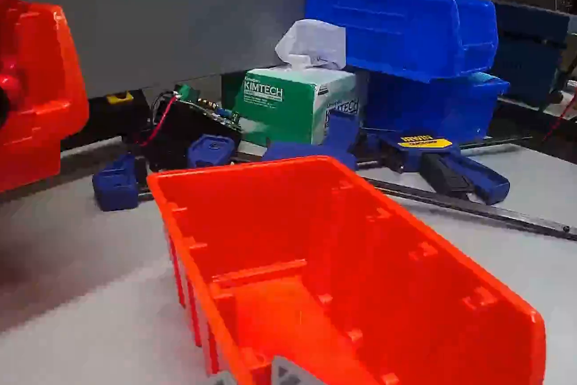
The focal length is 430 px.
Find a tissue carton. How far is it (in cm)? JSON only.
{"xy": [280, 102], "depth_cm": 41.8}
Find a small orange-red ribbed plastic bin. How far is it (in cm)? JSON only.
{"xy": [304, 267], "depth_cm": 27.0}
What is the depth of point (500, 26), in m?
0.61
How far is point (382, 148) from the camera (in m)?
0.42
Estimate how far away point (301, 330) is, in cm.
23.5
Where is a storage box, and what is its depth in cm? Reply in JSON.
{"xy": [415, 34], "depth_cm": 37.0}
